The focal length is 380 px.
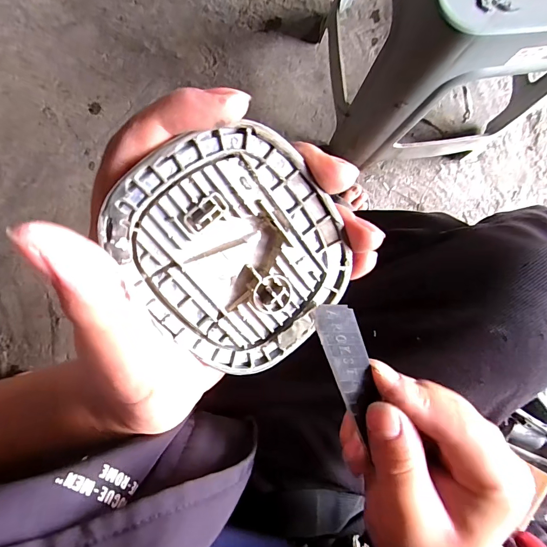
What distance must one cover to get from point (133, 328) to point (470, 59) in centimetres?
53.8

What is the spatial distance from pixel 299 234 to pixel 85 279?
0.247 ft

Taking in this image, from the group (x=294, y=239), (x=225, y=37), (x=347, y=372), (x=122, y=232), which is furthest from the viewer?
(x=225, y=37)

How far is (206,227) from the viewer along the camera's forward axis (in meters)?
0.132

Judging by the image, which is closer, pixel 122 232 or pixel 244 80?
pixel 122 232

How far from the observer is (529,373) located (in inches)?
9.46

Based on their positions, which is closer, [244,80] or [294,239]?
[294,239]

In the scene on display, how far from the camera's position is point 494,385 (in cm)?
24.2

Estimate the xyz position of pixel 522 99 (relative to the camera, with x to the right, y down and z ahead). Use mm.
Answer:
(495, -346, 762)

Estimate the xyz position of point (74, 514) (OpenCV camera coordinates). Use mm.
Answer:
(-74, 89, 137)

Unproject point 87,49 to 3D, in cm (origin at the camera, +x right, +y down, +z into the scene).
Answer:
(-43.2, -51.7, 88.1)

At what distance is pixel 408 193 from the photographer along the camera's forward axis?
3.100ft

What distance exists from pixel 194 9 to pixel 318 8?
0.948ft

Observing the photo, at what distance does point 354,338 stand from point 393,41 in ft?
1.709

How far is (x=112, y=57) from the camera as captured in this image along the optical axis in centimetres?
88.9

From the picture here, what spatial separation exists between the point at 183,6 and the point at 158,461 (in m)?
1.021

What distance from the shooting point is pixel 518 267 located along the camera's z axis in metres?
0.243

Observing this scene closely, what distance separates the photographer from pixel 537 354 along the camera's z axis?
23.7 centimetres

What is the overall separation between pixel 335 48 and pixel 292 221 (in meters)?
0.751

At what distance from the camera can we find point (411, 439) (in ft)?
0.552

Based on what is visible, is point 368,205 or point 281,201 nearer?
point 281,201

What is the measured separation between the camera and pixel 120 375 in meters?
0.126

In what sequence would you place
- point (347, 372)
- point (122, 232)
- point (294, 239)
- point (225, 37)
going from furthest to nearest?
point (225, 37) → point (347, 372) → point (294, 239) → point (122, 232)
